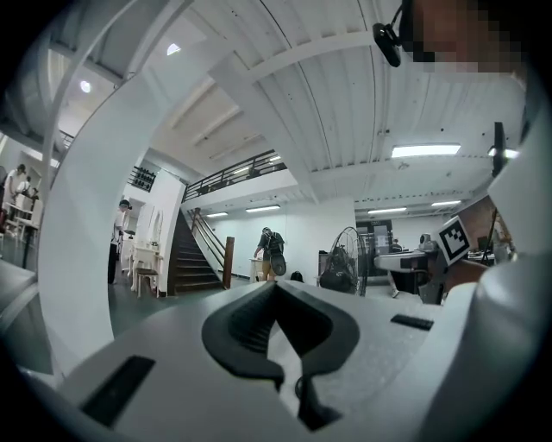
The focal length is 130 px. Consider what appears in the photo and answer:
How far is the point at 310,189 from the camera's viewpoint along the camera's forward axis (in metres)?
2.833

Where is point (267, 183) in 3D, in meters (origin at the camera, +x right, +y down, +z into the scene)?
(-0.125, -0.800, 3.045)

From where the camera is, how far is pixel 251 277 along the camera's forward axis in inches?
136.31

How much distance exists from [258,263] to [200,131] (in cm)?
641.9

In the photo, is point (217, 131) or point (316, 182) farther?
point (217, 131)

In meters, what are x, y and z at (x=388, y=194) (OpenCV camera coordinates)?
(3.401, -0.649, 3.036)

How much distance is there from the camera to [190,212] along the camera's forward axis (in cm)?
486.6

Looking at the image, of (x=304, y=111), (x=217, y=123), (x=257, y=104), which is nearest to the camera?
(x=257, y=104)

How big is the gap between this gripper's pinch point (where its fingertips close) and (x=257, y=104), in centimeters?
157.9

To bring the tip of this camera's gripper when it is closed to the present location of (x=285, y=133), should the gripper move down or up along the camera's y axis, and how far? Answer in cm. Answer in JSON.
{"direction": "up", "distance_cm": 122.5}

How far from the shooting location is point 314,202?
3.745 meters

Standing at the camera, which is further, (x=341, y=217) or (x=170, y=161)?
(x=170, y=161)

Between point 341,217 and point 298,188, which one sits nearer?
point 298,188

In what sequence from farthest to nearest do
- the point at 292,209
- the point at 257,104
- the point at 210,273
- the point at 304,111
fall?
the point at 292,209 → the point at 210,273 → the point at 304,111 → the point at 257,104

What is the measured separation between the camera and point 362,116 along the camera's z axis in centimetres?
123.4

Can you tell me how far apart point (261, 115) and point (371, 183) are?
2937mm

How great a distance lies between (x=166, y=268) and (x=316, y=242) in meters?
3.447

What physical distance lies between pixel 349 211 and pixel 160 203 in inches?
187.39

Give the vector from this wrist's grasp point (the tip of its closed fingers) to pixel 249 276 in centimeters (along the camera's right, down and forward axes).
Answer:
(-80.4, 199.8, 403.5)

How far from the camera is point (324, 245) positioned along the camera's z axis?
3281 mm

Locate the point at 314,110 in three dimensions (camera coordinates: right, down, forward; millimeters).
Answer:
(515, -1328, 1299)

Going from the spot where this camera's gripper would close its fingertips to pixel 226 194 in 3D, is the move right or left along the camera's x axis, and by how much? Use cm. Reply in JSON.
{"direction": "left", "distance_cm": 141.6}

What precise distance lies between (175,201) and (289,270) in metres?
3.270

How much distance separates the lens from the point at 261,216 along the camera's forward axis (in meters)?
4.539

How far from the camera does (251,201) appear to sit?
4332 mm

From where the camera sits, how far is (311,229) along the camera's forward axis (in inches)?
140.77

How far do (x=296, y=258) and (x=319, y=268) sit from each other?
714 mm
